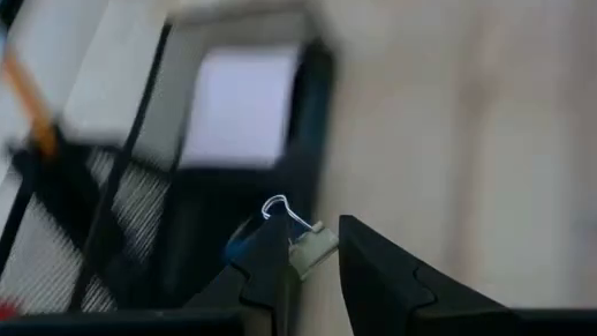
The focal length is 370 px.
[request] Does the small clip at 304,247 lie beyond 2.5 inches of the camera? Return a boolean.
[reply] True
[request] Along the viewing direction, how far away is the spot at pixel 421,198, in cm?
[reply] 20.1 centimeters.
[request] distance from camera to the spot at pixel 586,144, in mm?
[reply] 184 millimeters.
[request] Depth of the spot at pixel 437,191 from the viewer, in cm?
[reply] 20.0 centimeters.
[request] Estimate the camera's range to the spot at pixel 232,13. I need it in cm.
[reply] 30.0 centimeters.
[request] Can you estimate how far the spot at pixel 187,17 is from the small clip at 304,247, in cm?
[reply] 28.3 centimeters.
